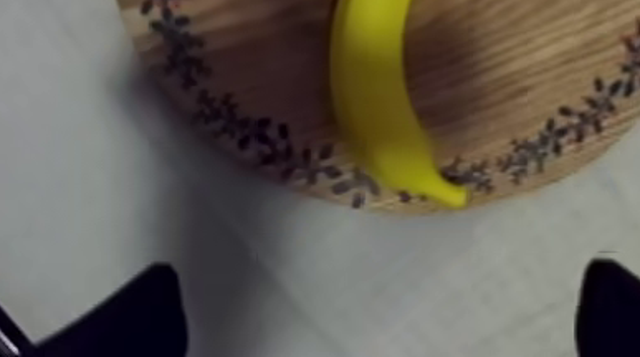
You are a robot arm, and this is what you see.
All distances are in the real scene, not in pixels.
Point x=263, y=304 and point x=556, y=255 sit about sixteen centimetres from each other.
As the crow flies, point x=164, y=98 to point x=569, y=139 is twenty centimetres.
The depth at point x=101, y=214 is thirty-one centimetres.
From the viewpoint of this photo, point x=569, y=139 is twenty-nine centimetres away.
The camera is separated from point x=164, y=98 by thirty centimetres.
Point x=22, y=85 appears at a camera distance of twenty-nine centimetres.
Point x=42, y=304 appears at a camera distance of thirty-three centimetres.
